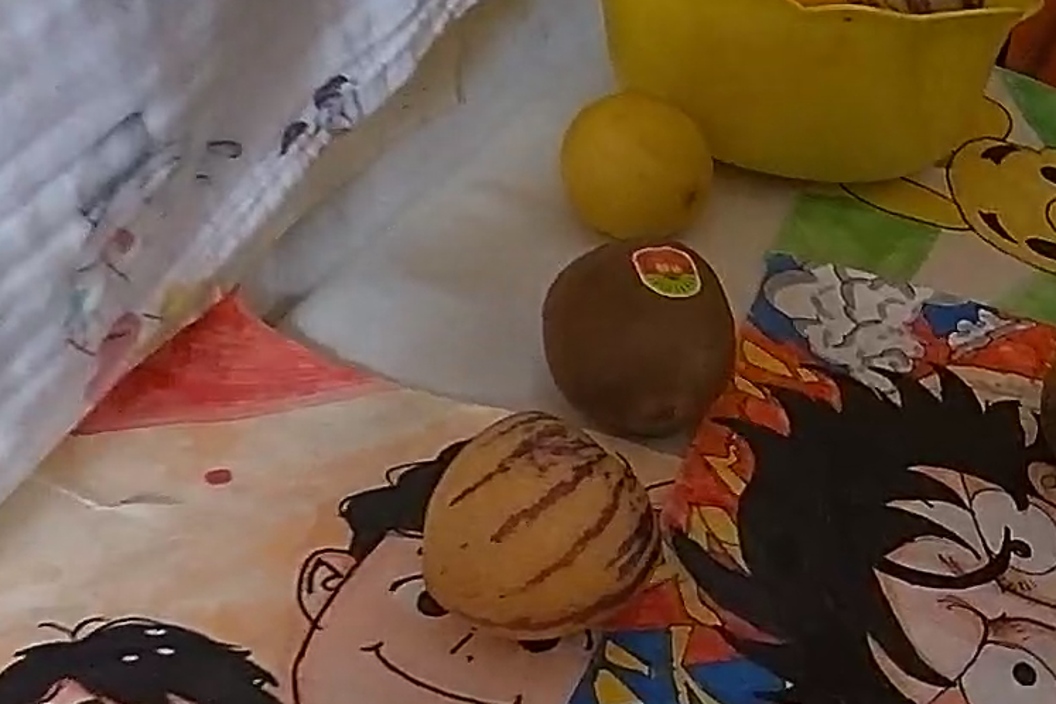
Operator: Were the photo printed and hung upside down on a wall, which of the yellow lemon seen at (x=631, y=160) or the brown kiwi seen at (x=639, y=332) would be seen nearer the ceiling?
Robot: The brown kiwi.
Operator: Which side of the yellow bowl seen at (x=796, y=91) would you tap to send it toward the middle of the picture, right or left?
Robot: Right.
